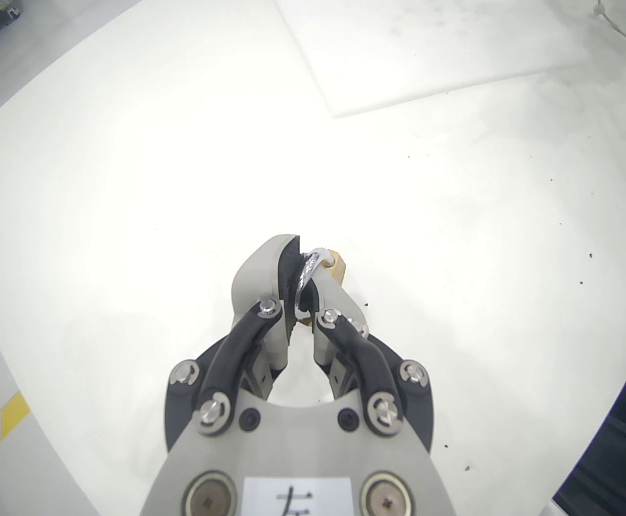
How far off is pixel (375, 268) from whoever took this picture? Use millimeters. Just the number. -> 171
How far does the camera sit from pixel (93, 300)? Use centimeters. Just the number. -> 16.7
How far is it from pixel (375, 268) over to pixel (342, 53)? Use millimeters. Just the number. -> 201
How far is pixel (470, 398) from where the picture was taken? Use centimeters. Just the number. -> 15.4
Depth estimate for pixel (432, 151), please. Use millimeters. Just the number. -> 187
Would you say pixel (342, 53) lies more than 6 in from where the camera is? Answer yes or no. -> yes
